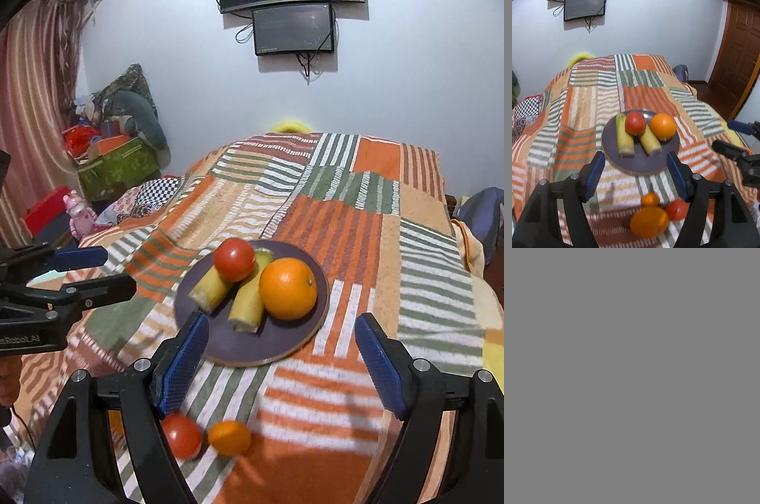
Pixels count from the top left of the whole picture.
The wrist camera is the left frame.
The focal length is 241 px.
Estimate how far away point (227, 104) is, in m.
1.169
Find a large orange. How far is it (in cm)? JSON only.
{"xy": [288, 289], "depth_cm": 24.1}
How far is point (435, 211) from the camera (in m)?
0.426
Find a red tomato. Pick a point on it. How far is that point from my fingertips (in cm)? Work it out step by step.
Where the fingertips would meet: pixel (282, 323), depth ≈ 12.9 cm
Red tomato: pixel (234, 259), depth ≈ 26.1 cm
Forward = object depth - fingertip depth = 26.1 - 12.9 = 13.2 cm
Right of the fingertips ≈ -5.2 cm
Down from the fingertips ≈ -3.4 cm
Total distance = √(forward² + right² + down²) = √(13.2² + (-5.2)² + (-3.4)²) = 14.6 cm
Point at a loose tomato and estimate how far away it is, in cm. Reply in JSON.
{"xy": [182, 436], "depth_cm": 14.6}
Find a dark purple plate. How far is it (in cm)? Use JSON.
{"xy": [248, 349], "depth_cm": 24.3}
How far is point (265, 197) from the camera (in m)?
0.475
